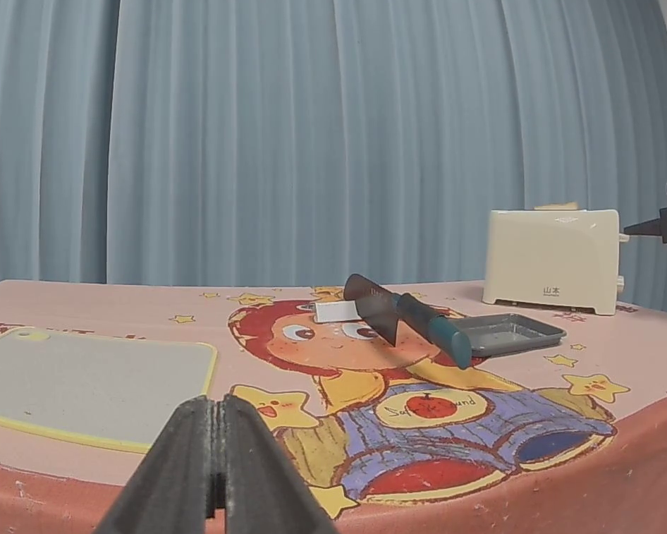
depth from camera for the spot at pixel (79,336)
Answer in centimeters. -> 35.0 cm
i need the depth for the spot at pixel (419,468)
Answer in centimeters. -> 22.4 cm
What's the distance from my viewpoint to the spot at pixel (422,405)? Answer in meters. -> 0.306 m
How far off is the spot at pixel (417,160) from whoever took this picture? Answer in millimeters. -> 1331 mm
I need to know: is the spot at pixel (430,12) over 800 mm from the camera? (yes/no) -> Yes
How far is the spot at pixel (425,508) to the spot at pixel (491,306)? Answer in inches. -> 19.6 in
